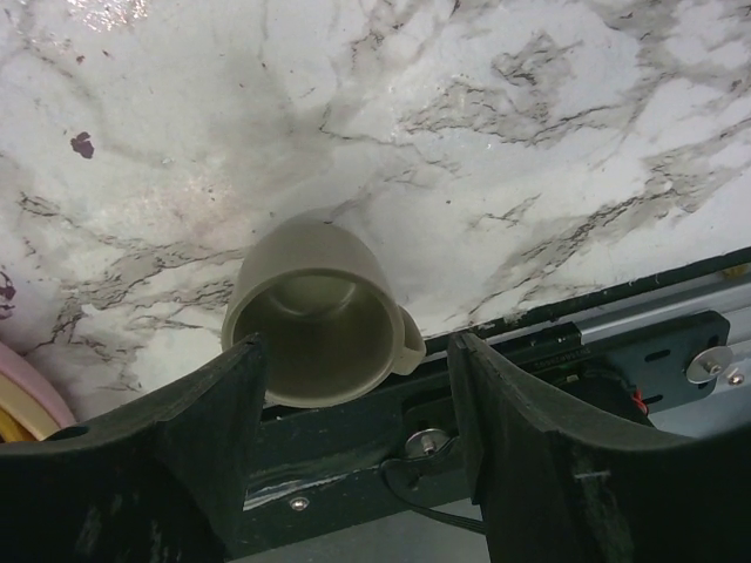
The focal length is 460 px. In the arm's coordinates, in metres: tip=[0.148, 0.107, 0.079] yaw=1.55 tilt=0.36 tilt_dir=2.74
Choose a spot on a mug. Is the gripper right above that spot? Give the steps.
Mug: at (311, 290)
Going straight down, the gripper lands at: (344, 247)
Error right in the picture ≈ -0.018 m
Error up in the picture ≈ -0.017 m
Picture right, in the arm's axes = (cos(yaw), sin(yaw)) = (cos(1.55), sin(1.55)) = (0.021, 1.000)
Picture up, in the arm's axes = (-sin(yaw), cos(yaw)) = (-1.000, 0.021)
Move = error right × picture right + error up × picture up = -0.018 × (0.021, 1.000) + (-0.017) × (-1.000, 0.021) = (0.017, -0.018) m
New position = tip + move = (0.148, 0.107) + (0.017, -0.018) = (0.165, 0.089) m
Distance to move = √(0.017² + (-0.018)²) = 0.025 m
Lined up (within 0.02 m)? 0.025 ≥ 0.02, so no
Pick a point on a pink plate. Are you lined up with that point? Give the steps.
Pink plate: at (14, 366)
Going straight down, the gripper lands at: (344, 247)
Error right in the picture ≈ -0.142 m
Error up in the picture ≈ -0.030 m
Picture right, in the arm's axes = (cos(yaw), sin(yaw)) = (cos(1.55), sin(1.55)) = (0.021, 1.000)
Picture up, in the arm's axes = (-sin(yaw), cos(yaw)) = (-1.000, 0.021)
Move = error right × picture right + error up × picture up = -0.142 × (0.021, 1.000) + (-0.030) × (-1.000, 0.021) = (0.027, -0.143) m
New position = tip + move = (0.148, 0.107) + (0.027, -0.143) = (0.175, -0.036) m
Distance to move = √(0.027² + (-0.143)²) = 0.146 m
Lined up (within 0.02 m)? 0.146 ≥ 0.02, so no
